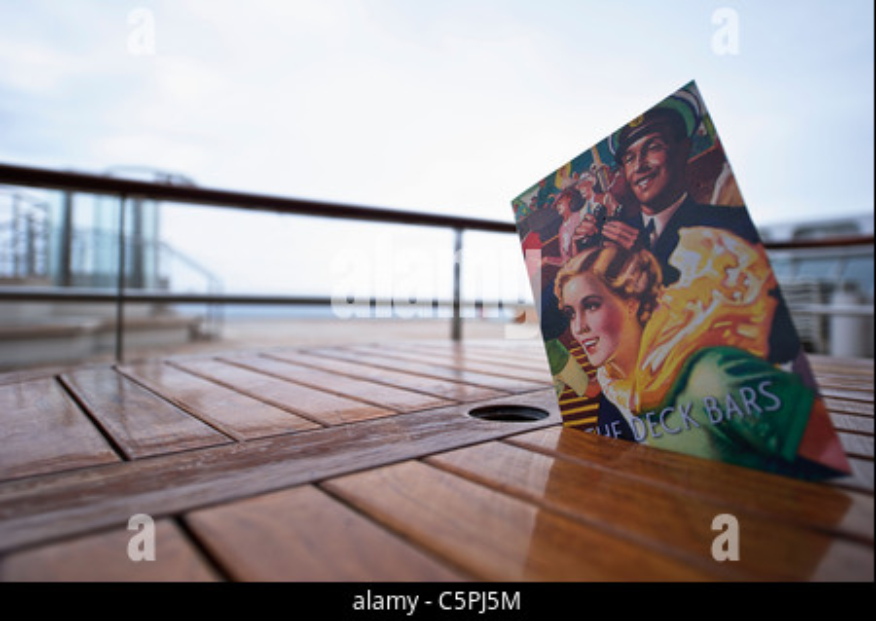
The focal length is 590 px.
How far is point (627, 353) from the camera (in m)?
0.351
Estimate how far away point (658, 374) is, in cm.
33.3
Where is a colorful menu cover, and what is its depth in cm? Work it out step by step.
Position in the image: (668, 300)
Edges: (590, 148), (773, 472)
Apparent span = √((773 - 590)² + (472 - 148)²) = 372 px
Actual span ≈ 20.5 cm
Depth = focal length × actual span / apparent span = 590 × 20.5 / 372 = 32.5 cm
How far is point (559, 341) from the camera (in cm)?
39.8
